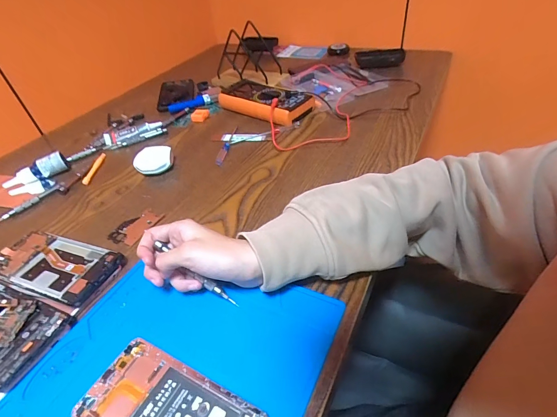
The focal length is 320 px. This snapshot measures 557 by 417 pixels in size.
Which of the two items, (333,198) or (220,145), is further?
(220,145)

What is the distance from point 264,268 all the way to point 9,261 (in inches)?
12.28

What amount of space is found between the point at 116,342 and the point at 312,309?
0.599 ft

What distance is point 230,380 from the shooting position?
262 mm

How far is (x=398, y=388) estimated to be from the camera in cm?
52.7

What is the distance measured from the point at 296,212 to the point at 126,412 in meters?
0.218

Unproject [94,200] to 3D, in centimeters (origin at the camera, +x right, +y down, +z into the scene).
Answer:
(-27.1, -1.2, 47.4)

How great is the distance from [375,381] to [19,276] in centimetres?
53.2

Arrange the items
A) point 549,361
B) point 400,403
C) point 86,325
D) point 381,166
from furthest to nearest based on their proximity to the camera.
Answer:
point 400,403, point 381,166, point 86,325, point 549,361

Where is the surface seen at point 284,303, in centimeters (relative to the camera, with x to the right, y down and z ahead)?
(0.6, 9.2, 31.1)

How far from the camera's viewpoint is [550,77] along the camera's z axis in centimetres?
80.1

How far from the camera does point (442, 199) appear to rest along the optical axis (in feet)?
1.056

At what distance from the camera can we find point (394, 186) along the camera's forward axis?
0.331 meters

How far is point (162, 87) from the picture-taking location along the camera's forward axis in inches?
31.56

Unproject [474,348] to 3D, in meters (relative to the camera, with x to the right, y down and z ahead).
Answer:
(0.281, 0.201, 0.462)

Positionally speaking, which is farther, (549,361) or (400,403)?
(400,403)

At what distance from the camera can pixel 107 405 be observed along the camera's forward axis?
9.90 inches

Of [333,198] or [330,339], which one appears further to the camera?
[333,198]

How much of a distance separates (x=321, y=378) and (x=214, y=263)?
0.128 metres

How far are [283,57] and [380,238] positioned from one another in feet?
2.411

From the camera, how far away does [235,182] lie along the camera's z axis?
469 millimetres

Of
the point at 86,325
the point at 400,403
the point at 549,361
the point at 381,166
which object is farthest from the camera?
the point at 400,403

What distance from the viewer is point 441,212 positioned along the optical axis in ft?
1.077
